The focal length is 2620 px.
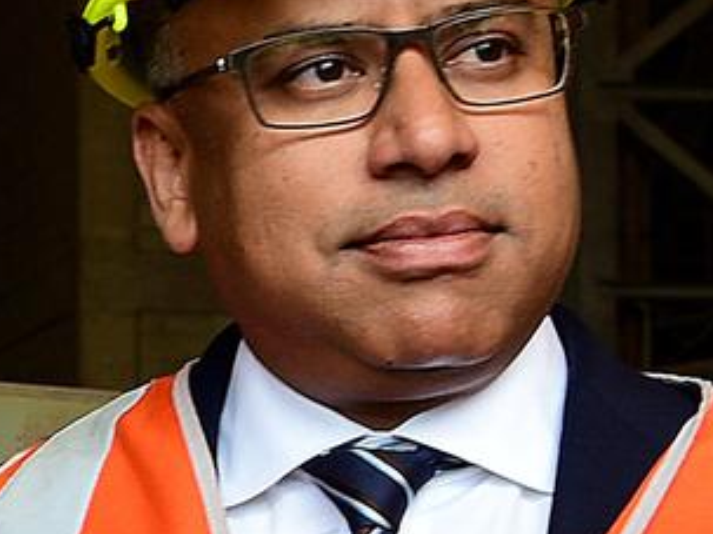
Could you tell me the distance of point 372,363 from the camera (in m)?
2.20

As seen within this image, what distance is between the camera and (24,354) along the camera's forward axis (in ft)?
51.5

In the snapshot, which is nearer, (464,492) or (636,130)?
(464,492)

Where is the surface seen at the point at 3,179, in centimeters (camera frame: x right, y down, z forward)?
(-224, -55, 1664)

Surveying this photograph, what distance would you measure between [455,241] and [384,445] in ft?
0.74

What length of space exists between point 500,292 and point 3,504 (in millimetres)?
538

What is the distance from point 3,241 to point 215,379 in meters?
14.4

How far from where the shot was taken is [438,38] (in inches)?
85.9

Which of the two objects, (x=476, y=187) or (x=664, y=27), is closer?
(x=476, y=187)

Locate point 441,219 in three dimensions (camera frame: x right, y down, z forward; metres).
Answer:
(0.07, -0.04, 2.15)

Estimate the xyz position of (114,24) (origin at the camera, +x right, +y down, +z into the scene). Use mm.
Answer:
(-224, -224, 2422)

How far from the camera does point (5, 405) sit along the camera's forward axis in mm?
5003

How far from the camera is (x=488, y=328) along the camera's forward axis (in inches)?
85.9

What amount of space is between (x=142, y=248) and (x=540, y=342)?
1106 centimetres

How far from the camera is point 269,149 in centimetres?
220

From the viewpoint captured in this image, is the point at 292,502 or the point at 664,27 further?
the point at 664,27

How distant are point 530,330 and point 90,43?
55 cm

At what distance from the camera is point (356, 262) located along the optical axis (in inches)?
85.8

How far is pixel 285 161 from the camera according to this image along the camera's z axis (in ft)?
7.20

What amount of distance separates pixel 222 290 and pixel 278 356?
79 mm

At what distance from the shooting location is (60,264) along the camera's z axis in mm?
14155
